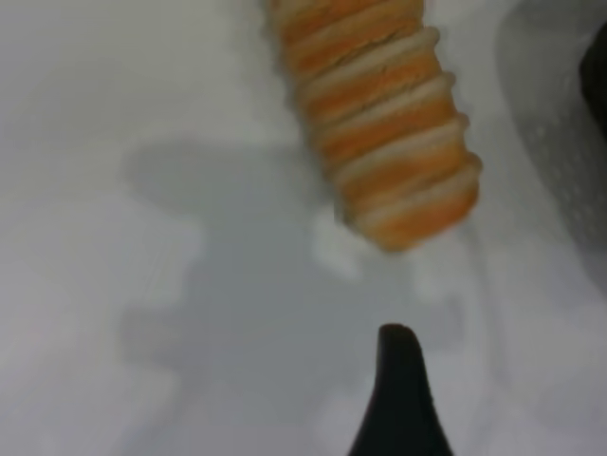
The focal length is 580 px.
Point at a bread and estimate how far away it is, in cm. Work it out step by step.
Pixel: (386, 127)
Opposite edges: (309, 133), (450, 89)
Apparent size = sqrt((450 - 309)^2 + (133 - 89)^2) = 148 px
Physical size: about 5.9 cm
Distance from the camera = focal length * physical size / apparent size = 580 * 5.9 / 148 = 23.1 cm
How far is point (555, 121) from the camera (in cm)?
27.5
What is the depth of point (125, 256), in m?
0.257
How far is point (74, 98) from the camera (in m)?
0.253
